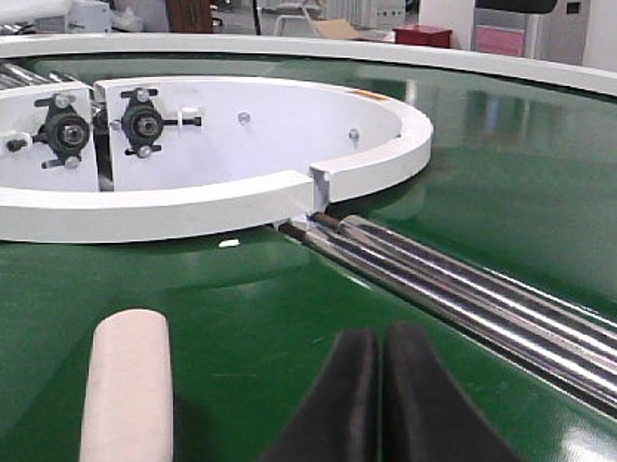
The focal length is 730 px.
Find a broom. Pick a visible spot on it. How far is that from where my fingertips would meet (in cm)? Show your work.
Where the fingertips would meet: at (374, 377), depth ≈ 12.0 cm
Broom: at (126, 412), depth ≈ 32.5 cm
Forward = object depth - fingertip depth = 32.5 - 12.0 = 20.5 cm
Right of the fingertips ≈ -11.0 cm
Down from the fingertips ≈ 6.6 cm
Straight-line distance = √(forward² + right² + down²) = √(20.5² + (-11.0)² + 6.6²) = 24.2 cm
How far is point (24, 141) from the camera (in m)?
0.986
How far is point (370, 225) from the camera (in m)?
0.694
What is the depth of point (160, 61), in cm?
155.3
